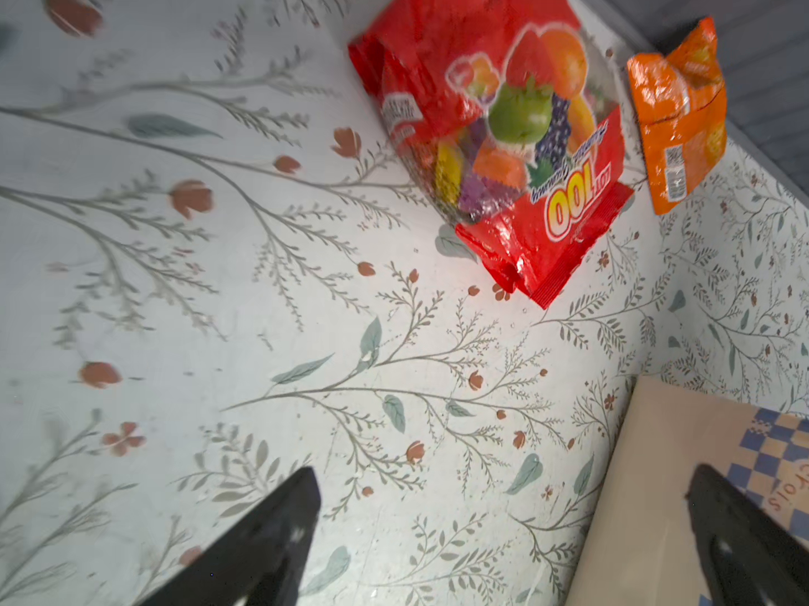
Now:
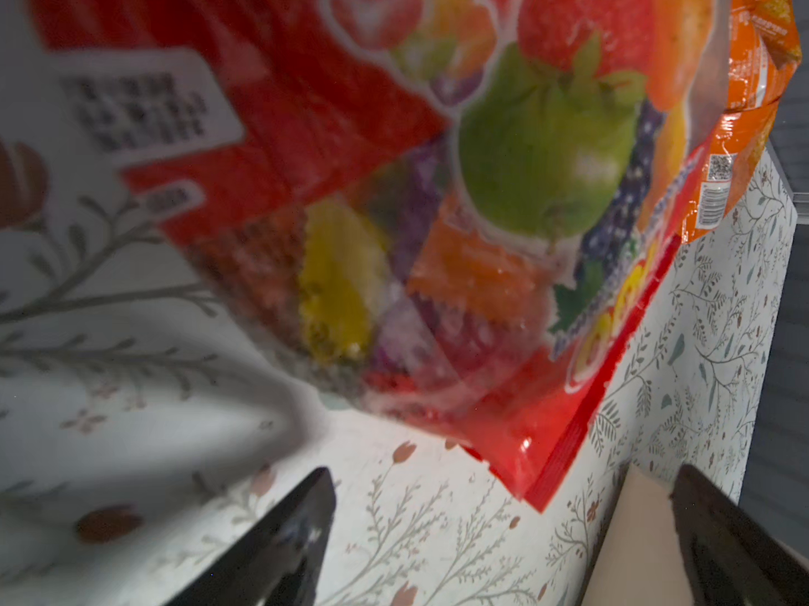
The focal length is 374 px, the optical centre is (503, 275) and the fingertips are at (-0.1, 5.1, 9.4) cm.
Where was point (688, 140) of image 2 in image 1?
[594, 114]
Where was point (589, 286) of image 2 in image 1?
[545, 170]
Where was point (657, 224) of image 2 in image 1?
[586, 155]
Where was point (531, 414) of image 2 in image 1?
[528, 234]
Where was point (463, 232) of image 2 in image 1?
[491, 147]
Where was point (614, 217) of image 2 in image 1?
[551, 140]
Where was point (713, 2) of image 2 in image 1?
[585, 57]
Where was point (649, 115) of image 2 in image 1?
[558, 99]
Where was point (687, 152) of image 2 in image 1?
[596, 121]
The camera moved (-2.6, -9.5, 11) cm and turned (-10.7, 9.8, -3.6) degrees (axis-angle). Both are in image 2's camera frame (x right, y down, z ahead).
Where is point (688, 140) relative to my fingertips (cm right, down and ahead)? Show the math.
Match in image 1: (594, 114)
Lens distortion: small
Without the rotation = (594, 114) rotated by (10.7, -9.8, 3.6) degrees = (547, 34)
Parallax in x = 547 - 688 = -141 px
Pixels from centre = 547 - 503 = 44 px
Depth = (focal length × move right - pixels from centre × move ahead) / parallax = (374 × (-2.6) - 44 × 11) / (-141) = (-972.4 - 484) / (-141) = -1456.4 / (-141) = 10.3 cm
Right of the camera ≈ 5.2 cm
Down from the camera ≈ -3.5 cm
Offset = (right, down, depth) - fingertips = (5.2, -3.5, 10.3) - (-0.1, 5.1, 9.4) = (5.3, -8.6, 0.9) cm
Between the fingers? no
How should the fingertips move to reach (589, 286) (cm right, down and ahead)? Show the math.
Match in image 1: (545, 170)
Lens distortion: small, but non-square pixels can throw off triangulation
Estimated depth ≈ 8.6 cm
Right of the camera = (x - centre x) × depth / focal length = (589 - 503) × 8.6 / 374 = 2.0 cm
Down from the camera = (y - centre y) × depth / focal length = (286 - 275) × 8.6 / 374 = 0.3 cm
Offset = (right, down, depth) - fingertips = (2.0, 0.3, 8.6) - (-0.1, 5.1, 9.4) = (2.1, -4.8, -0.8) cm
Between the fingers? no
